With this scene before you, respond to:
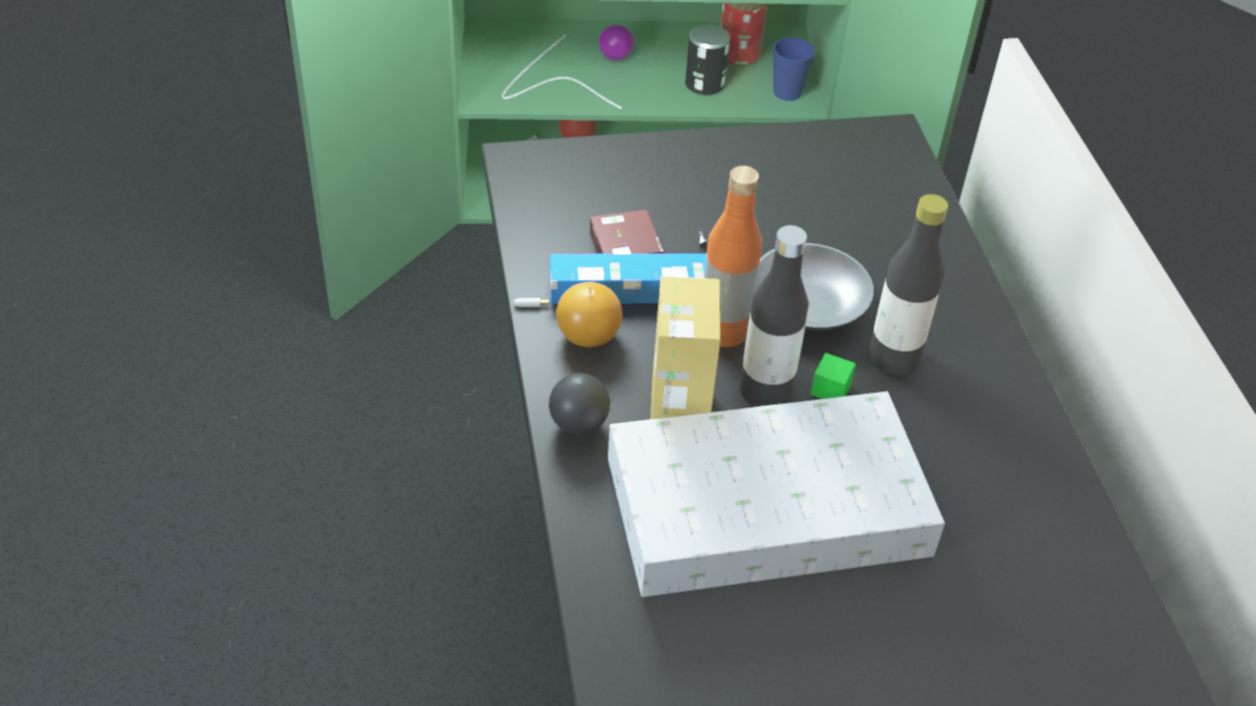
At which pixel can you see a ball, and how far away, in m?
(579, 404), 1.520 m

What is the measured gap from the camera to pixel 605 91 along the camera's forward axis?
103.82 inches

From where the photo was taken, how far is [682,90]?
8.694ft

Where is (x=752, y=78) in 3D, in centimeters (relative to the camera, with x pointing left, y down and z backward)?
(-23.2, -51.2, -268.6)

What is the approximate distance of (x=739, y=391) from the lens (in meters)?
1.623

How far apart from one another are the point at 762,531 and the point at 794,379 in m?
0.240

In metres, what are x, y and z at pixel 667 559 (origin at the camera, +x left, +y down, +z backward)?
(-0.038, 0.199, -1.387)

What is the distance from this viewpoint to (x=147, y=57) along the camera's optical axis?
3087 mm

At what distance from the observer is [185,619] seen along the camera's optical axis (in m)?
2.115

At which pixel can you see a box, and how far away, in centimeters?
[770,493], 144.9 centimeters

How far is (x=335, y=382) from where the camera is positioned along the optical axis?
2455 mm

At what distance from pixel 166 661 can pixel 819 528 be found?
110.1 centimetres

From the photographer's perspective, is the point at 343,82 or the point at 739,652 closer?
the point at 739,652

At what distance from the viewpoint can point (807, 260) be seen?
5.761 ft

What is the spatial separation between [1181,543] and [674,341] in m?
0.642

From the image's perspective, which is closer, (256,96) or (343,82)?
(343,82)

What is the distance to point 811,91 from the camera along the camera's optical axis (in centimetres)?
266.6

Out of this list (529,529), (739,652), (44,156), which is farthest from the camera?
(44,156)

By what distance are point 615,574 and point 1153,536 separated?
0.670 meters
